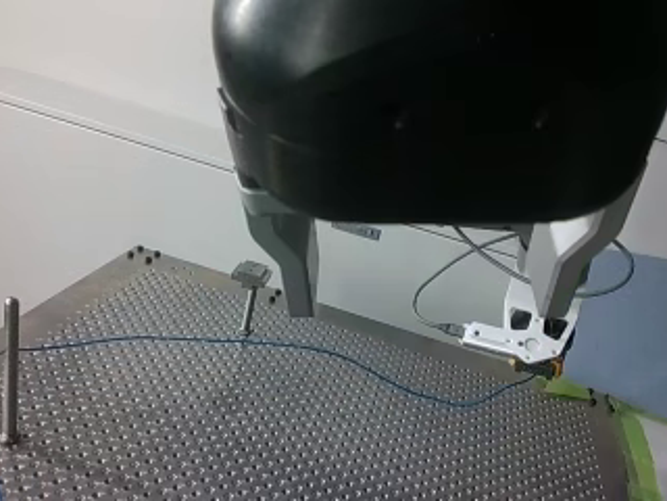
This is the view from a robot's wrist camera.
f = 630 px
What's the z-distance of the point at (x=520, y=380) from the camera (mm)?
Roughly 966 millimeters.
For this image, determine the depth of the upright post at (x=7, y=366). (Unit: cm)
It's 60.8 centimeters away.
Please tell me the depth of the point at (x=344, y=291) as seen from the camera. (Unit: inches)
Around 60.7 inches.
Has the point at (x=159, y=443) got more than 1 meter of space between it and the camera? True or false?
false
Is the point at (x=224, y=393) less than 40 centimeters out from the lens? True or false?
false
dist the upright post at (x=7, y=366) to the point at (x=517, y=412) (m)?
It comes to 0.641 meters.
